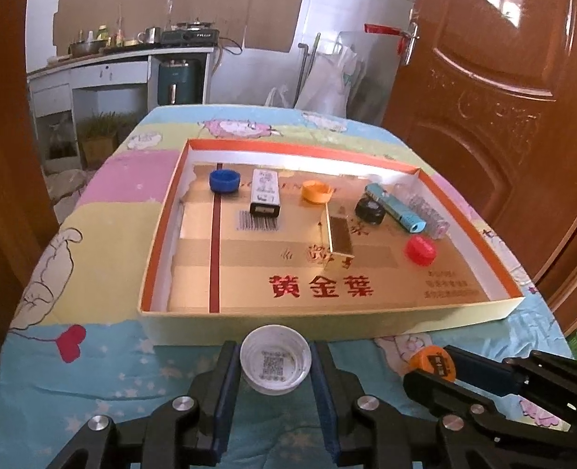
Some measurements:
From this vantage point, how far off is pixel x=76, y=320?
It's roughly 13.5 cm from the lens.
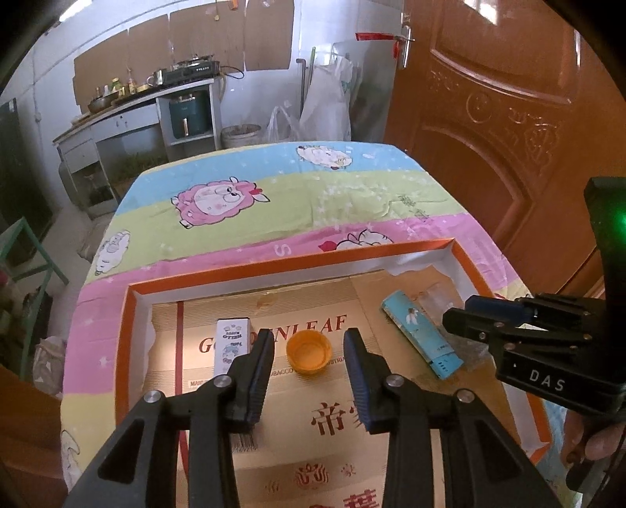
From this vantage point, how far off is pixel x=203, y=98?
It's roughly 104.9 cm from the lens.
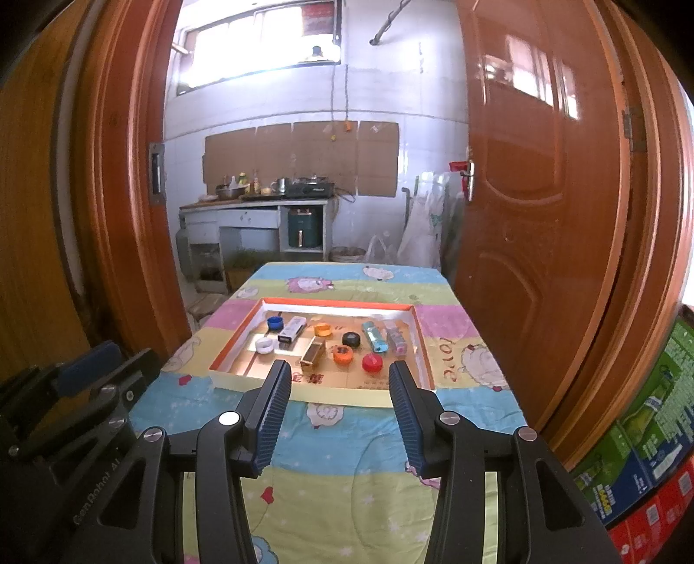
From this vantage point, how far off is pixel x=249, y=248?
It's roughly 218.7 cm from the lens.
